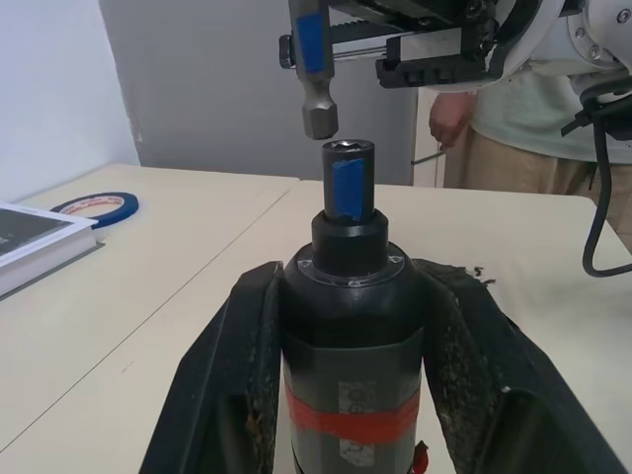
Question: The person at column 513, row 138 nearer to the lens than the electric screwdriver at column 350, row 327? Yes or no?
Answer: no

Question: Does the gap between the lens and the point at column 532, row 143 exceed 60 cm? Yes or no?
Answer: yes

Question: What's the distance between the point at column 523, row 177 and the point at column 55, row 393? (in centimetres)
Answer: 86.5 cm

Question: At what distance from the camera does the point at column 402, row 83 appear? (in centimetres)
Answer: 12.9 cm

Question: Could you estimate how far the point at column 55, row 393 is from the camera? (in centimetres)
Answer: 25.3 cm

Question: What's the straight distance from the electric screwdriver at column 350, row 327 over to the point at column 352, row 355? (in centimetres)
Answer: 0.6 cm

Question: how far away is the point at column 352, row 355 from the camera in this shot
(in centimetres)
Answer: 7.8 cm

